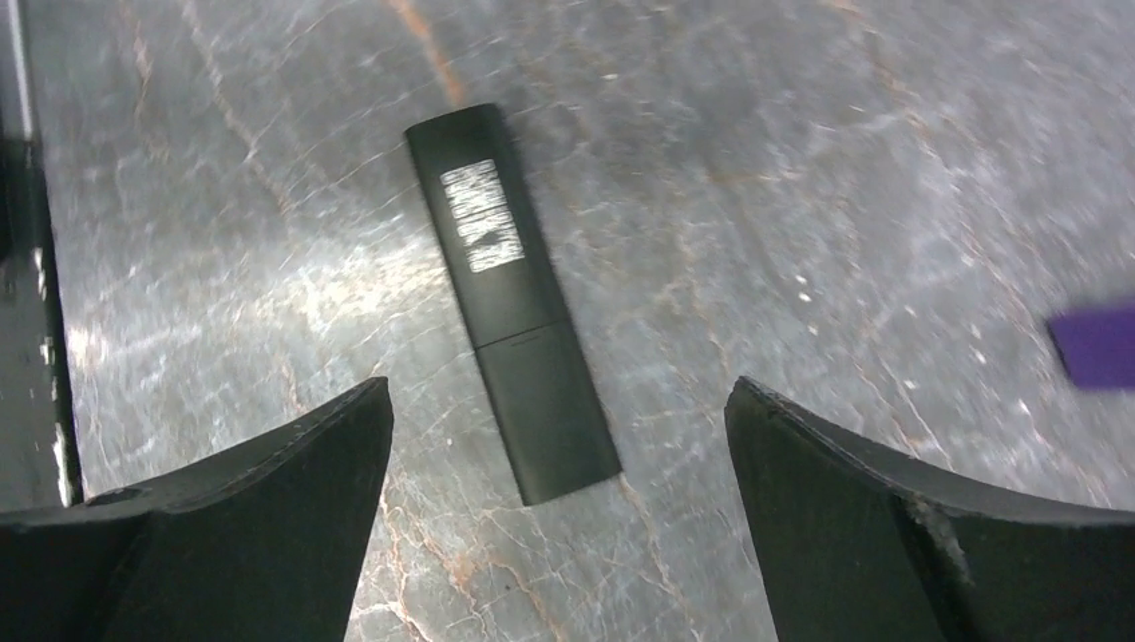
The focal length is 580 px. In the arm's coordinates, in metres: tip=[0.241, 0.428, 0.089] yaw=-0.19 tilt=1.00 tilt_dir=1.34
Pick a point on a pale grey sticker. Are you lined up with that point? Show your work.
Pale grey sticker: at (474, 193)
Where the gripper would land if lowered vertically: (548, 388)
Error right in the image: about -0.028 m
Error up in the image: about 0.073 m
Image right, in the arm's axes = (cos(yaw), sin(yaw)) = (cos(-0.19), sin(-0.19)) = (0.982, -0.189)
Image up, in the arm's axes = (-sin(yaw), cos(yaw)) = (0.189, 0.982)
Move = error right * image right + error up * image up = -0.028 * (0.982, -0.189) + 0.073 * (0.189, 0.982) = (-0.014, 0.077) m
New position = tip + move = (0.241, 0.428) + (-0.014, 0.077) = (0.227, 0.505) m
Distance to move = sqrt((-0.014)^2 + 0.077^2) = 0.078 m
Lined up (within 0.02 m)? 0.078 >= 0.02, so no
